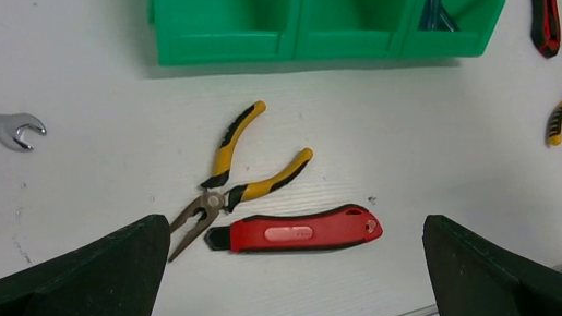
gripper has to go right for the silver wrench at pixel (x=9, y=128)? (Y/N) N
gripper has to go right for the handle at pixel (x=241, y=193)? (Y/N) N
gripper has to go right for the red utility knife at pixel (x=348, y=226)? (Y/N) Y
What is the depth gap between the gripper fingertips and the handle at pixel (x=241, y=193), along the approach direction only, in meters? Roughly 0.138 meters.
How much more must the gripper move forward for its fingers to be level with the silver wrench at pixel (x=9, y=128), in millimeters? 148 millimeters from the fingertips.
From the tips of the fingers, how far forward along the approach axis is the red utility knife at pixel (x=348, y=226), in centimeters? 12.8 centimeters more.
